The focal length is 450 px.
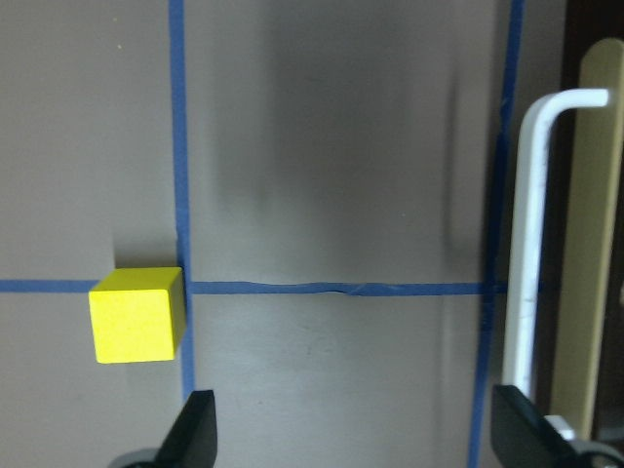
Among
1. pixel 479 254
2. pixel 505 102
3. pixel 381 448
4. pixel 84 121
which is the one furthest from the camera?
pixel 381 448

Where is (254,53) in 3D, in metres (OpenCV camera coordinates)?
(-0.043, -0.126, 0.316)

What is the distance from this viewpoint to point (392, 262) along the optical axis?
357 millimetres

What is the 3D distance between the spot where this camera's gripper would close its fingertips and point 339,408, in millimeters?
234

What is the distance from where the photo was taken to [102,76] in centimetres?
30.9

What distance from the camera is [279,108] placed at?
326mm

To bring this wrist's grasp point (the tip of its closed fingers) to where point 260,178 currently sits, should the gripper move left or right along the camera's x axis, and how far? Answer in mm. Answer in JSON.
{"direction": "left", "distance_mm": 53}

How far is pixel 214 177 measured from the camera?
33.1 cm

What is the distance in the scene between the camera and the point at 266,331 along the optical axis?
1.177 ft

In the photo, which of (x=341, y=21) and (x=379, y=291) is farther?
(x=379, y=291)

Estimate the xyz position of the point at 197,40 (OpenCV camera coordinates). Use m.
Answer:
(-0.082, -0.133, 0.311)

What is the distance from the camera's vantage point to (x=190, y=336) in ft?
1.16

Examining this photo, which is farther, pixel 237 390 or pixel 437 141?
pixel 237 390

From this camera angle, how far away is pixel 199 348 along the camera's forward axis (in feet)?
1.17

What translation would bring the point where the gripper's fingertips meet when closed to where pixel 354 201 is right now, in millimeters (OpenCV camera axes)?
(17, -83, 184)

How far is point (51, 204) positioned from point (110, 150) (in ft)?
0.19

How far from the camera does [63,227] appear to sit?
0.33 m

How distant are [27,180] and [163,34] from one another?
14.1cm

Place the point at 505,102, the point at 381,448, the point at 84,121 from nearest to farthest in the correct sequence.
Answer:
1. the point at 84,121
2. the point at 505,102
3. the point at 381,448

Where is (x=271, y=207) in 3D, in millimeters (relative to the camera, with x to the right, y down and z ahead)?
(-34, -20, 339)

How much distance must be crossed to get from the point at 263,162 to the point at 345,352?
166 millimetres

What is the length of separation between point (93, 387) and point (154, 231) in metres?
0.14

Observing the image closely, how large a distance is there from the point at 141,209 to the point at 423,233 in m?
0.21

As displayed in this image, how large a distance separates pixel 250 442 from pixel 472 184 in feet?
0.91

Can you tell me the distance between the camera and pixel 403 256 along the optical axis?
35.7cm

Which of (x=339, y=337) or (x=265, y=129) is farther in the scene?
(x=339, y=337)

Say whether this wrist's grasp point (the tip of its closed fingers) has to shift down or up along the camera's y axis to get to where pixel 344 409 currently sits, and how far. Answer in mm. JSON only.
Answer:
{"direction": "down", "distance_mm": 90}
